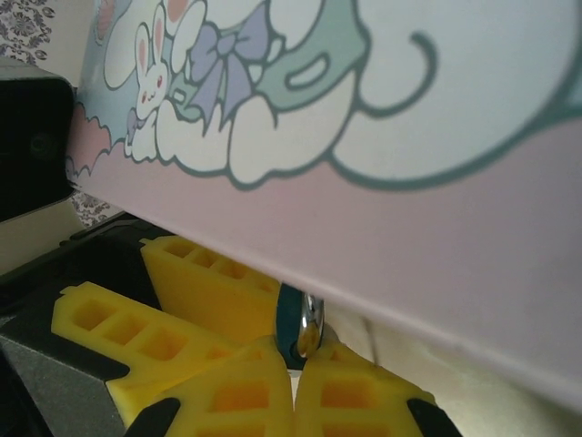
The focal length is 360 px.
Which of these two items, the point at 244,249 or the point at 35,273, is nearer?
the point at 244,249

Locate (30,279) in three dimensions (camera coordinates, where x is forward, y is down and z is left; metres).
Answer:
(0.109, 0.017, 0.080)

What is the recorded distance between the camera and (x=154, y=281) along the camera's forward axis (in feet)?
0.413

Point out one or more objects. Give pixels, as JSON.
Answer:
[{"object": "cartoon tin", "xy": [408, 137]}]

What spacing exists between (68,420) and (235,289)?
5.3 cm

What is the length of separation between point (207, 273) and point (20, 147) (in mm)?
67

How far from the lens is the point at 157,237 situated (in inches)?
5.25

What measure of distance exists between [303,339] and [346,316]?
7.0 centimetres

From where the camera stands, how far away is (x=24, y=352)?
8.6 centimetres

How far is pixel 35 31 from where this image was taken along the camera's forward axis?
0.511 meters

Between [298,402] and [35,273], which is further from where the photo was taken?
[35,273]

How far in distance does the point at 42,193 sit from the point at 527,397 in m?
0.154

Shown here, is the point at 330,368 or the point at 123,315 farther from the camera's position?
the point at 123,315

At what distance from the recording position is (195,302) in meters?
0.121

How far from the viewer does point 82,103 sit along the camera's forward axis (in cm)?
11.5

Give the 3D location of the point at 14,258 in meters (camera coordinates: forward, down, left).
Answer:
(0.117, 0.012, 0.092)

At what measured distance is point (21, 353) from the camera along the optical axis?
0.086 metres

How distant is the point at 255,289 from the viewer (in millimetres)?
113
